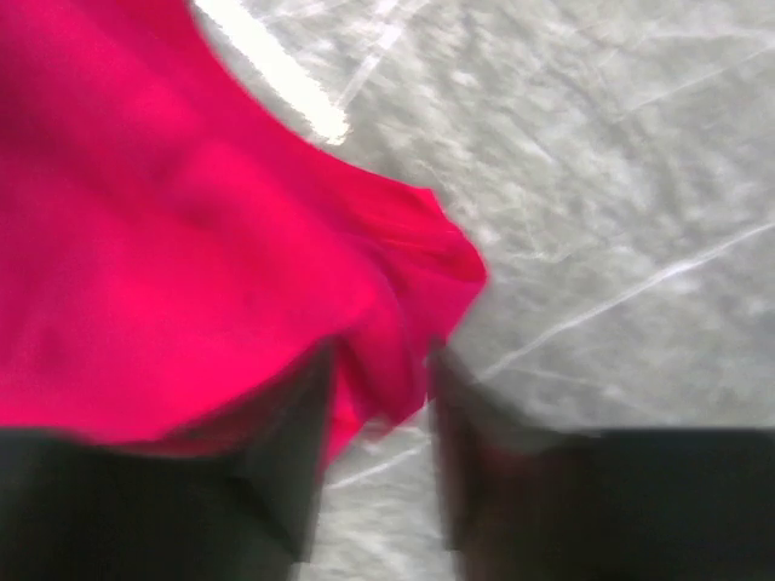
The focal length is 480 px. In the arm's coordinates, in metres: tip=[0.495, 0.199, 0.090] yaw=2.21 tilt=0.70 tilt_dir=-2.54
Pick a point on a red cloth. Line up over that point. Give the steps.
Red cloth: pixel (184, 245)
Where the gripper would land: (382, 305)
Offset right in the image ≈ -0.086 m
Offset up in the image ≈ 0.027 m
Image right, in the arm's axes = (cos(yaw), sin(yaw)) = (cos(2.21), sin(2.21)) = (-0.597, 0.803)
Image up, in the arm's axes = (-sin(yaw), cos(yaw)) = (-0.803, -0.597)
Move = offset right * image right + offset up * image up = -0.086 * (-0.597, 0.803) + 0.027 * (-0.803, -0.597) = (0.030, -0.085) m
Goal = tip + move = (0.495, 0.199) + (0.030, -0.085) = (0.525, 0.114) m
Distance to move = sqrt(0.030^2 + (-0.085)^2) = 0.090 m
Lined up already (within 0.02 m)? 0.090 >= 0.02, so no
